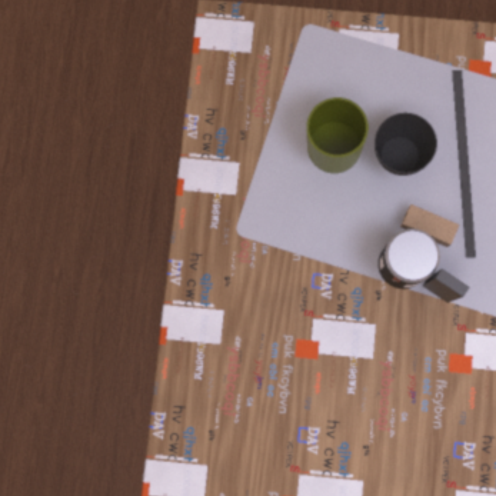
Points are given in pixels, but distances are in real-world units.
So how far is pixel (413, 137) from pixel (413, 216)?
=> About 12.5 centimetres.
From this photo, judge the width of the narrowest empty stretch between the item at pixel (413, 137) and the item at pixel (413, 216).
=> About 4.2 centimetres.
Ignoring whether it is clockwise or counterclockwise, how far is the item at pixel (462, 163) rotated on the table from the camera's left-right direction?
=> About 88 deg.
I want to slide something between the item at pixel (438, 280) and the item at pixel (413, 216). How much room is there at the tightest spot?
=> About 5.3 centimetres.
